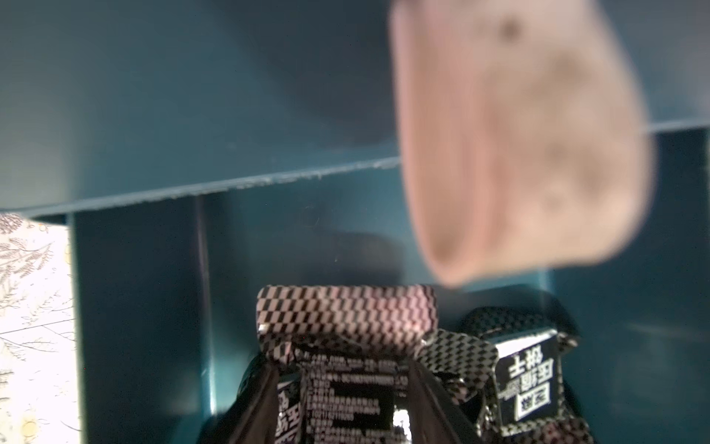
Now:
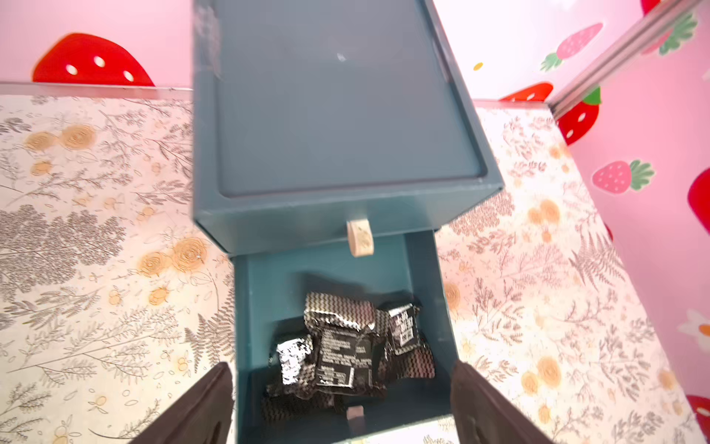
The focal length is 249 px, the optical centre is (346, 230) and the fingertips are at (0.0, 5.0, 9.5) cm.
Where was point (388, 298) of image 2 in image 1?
[484, 301]
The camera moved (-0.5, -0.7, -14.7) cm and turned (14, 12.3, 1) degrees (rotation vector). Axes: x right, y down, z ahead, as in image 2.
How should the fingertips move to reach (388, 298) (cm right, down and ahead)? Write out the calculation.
Match in image 1: (484, 301)
Lens distortion: small
Without the rotation = (484, 301) rotated by (-14, -12.3, -1) degrees = (432, 361)
Shift in y = 361 − 298 = 63 px
Pixels from centre = 361 − 230 = 131 px
Depth = (focal length × move down − pixels from centre × move ahead) / shift = (249 × (-0.7) − 131 × (-14.7)) / 63 = (-174.3 − (-1925.7)) / 63 = 1751.4 / 63 = 27.8 cm
Right of the camera ≈ 4.8 cm
Down from the camera ≈ 7.2 cm
From the fingertips = (right, down, depth) − fingertips = (4.8, 7.2, 27.8) − (0.0, 5.0, 9.5) = (4.8, 2.2, 18.3) cm
Between the fingers? no
